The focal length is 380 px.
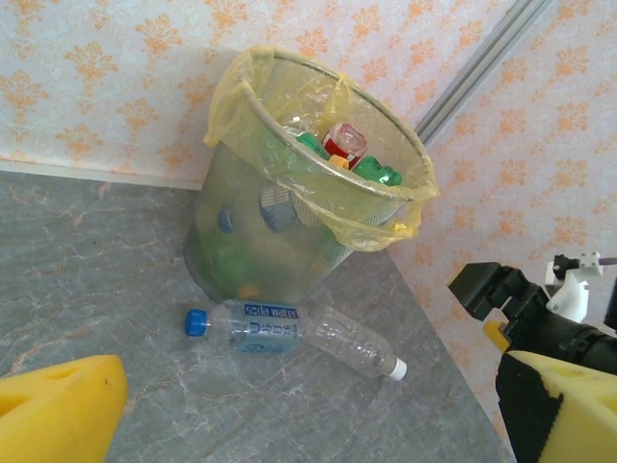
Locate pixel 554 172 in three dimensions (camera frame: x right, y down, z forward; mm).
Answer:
(425, -102, 636)

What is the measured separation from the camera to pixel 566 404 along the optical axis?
68 mm

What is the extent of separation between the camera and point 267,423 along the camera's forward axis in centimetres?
45.2

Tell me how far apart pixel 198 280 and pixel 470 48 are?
649 millimetres

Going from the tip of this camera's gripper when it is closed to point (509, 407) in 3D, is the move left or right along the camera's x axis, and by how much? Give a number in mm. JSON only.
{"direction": "right", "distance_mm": 47}

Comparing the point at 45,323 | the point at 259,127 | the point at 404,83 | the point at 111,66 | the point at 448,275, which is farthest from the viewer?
the point at 448,275

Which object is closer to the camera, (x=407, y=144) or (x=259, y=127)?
(x=259, y=127)

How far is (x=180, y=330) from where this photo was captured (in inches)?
18.77

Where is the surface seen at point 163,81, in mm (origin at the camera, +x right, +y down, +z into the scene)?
(-202, -217, 541)

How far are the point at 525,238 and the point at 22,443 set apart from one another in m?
0.751

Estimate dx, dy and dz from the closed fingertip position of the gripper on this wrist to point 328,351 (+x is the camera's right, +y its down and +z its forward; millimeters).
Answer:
(33, 134, 443)

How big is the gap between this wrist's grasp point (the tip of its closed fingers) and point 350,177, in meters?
0.273

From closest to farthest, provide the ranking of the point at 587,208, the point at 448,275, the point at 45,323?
1. the point at 45,323
2. the point at 587,208
3. the point at 448,275

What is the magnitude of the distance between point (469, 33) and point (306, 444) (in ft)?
2.375

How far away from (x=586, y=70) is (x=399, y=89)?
29.8 centimetres

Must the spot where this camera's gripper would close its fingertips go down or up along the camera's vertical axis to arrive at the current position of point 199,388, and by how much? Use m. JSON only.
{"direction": "down", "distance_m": 0.147}

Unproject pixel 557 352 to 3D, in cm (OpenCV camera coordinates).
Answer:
(23.3, 11.0, 34.5)

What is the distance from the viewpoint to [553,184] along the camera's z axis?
0.637m

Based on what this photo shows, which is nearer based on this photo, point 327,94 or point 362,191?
point 362,191

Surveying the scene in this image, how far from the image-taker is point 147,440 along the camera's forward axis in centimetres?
38.1

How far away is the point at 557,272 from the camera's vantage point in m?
0.403

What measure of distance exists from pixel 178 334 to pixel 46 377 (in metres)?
0.417

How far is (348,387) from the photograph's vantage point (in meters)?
0.545

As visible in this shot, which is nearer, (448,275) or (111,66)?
(111,66)

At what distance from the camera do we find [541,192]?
652 millimetres

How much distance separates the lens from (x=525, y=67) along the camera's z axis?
67.8 centimetres

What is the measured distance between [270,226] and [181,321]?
18.2 cm
